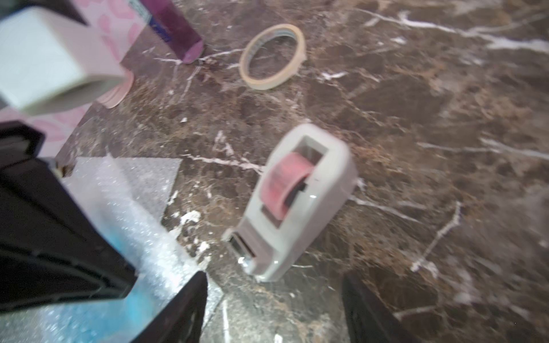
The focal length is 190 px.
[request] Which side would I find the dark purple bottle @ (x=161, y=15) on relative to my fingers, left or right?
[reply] left
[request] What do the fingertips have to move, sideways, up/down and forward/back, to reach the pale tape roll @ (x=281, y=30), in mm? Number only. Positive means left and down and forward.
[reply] -9, -132, 254
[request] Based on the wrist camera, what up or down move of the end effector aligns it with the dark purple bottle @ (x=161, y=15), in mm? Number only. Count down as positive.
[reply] -154
